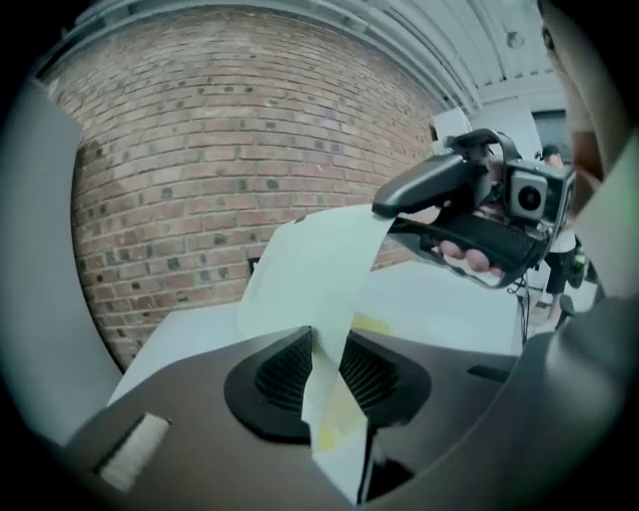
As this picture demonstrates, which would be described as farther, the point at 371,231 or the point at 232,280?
the point at 232,280

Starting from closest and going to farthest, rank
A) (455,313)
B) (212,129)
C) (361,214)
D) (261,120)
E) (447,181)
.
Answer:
(447,181) < (361,214) < (455,313) < (212,129) < (261,120)

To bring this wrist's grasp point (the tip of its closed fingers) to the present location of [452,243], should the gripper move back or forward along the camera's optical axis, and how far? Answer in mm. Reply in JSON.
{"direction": "back", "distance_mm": 23}

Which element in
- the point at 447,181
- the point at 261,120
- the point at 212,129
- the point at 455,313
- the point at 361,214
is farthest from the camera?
the point at 261,120

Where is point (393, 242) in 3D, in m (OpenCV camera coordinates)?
(0.422, -0.067, 0.834)

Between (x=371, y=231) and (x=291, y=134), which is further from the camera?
(x=291, y=134)

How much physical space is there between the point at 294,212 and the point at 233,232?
0.230 m

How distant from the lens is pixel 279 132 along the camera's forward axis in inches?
18.68

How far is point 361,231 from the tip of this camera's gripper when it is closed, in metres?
0.074

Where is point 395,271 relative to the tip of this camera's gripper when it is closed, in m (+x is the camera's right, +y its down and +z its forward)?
(0.367, 0.041, 0.608)

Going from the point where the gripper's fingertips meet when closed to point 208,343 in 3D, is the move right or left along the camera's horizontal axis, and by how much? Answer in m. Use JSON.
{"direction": "left", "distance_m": 0.283}

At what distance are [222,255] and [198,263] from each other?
3.53 inches

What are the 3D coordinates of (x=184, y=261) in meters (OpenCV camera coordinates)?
(-0.458, 0.028, 0.400)

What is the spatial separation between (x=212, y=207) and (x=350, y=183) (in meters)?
0.570

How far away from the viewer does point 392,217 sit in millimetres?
94

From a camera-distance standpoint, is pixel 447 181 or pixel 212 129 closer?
pixel 447 181

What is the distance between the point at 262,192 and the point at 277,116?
324 millimetres

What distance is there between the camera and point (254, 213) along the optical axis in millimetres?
489

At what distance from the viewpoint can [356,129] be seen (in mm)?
622

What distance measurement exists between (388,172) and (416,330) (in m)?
0.802

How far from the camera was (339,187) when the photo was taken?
2.054 feet

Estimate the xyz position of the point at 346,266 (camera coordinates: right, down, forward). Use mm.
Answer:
(18, 10, 107)

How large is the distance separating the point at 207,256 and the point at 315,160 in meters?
0.544

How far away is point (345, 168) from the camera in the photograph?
62.6 cm

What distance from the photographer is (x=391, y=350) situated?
0.064m

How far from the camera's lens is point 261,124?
43.8cm

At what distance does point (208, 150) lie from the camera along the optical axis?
0.379 meters
